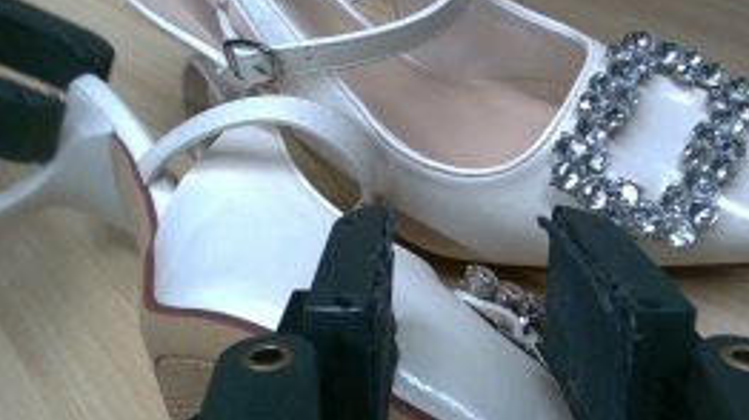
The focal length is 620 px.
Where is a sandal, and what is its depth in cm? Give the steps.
Location: (524, 118)
Endpoints: (399, 230), (511, 1)
Size in the image = sqrt((511 - 399)^2 + (230 - 1)^2) = 255 px
Real size ≈ 7.7 cm
Depth = focal length * real size / size in the image = 620 * 7.7 / 255 = 18.7 cm
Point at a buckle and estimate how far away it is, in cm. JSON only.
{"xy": [267, 67], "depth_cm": 16.2}
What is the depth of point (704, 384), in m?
0.067
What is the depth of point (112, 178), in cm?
19.3
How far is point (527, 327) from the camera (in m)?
0.160
